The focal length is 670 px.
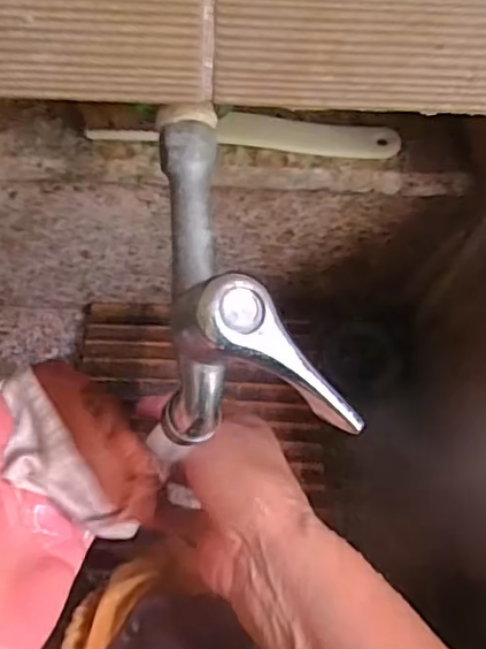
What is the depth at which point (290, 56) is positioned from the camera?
211mm

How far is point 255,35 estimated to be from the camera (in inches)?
8.04

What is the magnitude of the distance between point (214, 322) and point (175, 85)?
8.0 centimetres

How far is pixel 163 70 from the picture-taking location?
0.216 metres

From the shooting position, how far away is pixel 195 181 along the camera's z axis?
10.23 inches

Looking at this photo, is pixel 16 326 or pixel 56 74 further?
pixel 16 326

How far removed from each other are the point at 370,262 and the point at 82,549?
10.63 inches

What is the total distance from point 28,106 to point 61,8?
18.0 cm

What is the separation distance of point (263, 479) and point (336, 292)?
0.273 metres

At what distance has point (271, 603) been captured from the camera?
10.89 inches

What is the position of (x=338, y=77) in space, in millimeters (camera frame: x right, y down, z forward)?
(31, -79, 220)

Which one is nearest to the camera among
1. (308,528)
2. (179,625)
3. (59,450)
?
(308,528)

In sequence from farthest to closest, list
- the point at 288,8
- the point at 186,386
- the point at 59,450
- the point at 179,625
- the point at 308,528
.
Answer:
the point at 179,625
the point at 59,450
the point at 308,528
the point at 186,386
the point at 288,8

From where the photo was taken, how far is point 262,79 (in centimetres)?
22.0

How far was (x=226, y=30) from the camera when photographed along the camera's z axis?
204 mm

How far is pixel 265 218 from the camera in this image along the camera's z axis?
0.420 m

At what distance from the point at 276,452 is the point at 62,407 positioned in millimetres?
105

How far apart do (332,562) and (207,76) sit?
192 millimetres

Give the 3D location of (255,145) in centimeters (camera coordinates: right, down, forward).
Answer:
(0.7, -9.5, 35.9)

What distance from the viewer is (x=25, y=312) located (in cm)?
55.6

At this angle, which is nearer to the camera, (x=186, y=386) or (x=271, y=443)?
(x=186, y=386)

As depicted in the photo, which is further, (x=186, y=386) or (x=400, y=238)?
(x=400, y=238)

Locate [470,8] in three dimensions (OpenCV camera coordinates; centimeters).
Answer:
(6.5, -9.1, 19.8)
